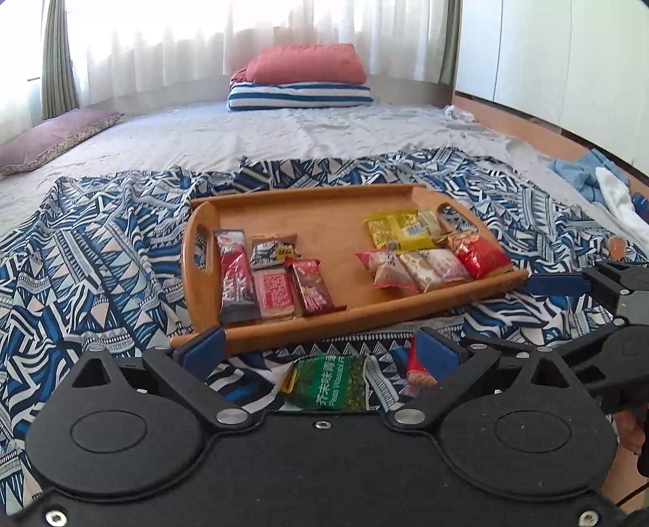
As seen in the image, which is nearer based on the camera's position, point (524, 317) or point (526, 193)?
point (524, 317)

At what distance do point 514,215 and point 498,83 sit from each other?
3.500ft

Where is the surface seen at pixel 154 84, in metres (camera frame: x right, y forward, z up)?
(-0.900, 1.241, 0.916)

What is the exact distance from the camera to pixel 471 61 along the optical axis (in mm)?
1216

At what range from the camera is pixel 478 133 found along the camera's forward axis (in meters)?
0.983

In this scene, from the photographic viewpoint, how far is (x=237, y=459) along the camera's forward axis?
46 millimetres

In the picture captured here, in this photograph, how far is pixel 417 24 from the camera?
1.325 m

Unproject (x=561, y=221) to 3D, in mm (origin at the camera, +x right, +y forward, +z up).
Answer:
(457, 445, 66)

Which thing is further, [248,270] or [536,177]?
[536,177]

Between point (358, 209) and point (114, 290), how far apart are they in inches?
13.15

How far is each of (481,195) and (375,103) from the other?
3.447 ft

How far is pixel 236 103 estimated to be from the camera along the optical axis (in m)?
1.118

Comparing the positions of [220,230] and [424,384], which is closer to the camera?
[424,384]

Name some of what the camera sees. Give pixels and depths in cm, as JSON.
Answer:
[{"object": "yellow packet", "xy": [396, 231], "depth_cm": 36.0}, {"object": "red pillow", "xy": [308, 63], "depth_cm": 114.5}, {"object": "striped pillow", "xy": [300, 97], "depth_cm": 114.8}, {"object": "wooden tray", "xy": [325, 320], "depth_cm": 23.7}, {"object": "red bag", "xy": [479, 256], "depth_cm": 30.1}, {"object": "blue-and-white patterned cloth", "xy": [102, 260], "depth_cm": 30.1}]

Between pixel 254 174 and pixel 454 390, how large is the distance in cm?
44.5

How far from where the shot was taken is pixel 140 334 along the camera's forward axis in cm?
22.7

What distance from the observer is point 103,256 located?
30.6 centimetres

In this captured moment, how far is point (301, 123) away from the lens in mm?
886
